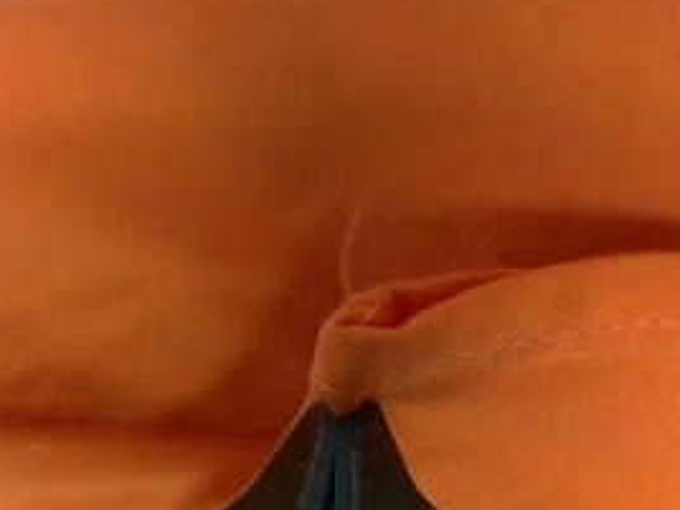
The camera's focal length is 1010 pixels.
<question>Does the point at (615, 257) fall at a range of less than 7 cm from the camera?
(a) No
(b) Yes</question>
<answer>a</answer>
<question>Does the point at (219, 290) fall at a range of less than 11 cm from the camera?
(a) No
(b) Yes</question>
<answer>a</answer>
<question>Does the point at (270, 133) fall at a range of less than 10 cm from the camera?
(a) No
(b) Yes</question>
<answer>a</answer>
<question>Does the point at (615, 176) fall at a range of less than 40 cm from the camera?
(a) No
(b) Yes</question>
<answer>b</answer>
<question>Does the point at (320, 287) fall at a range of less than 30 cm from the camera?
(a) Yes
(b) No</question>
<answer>a</answer>
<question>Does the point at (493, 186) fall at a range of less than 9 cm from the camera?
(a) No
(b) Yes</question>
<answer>a</answer>
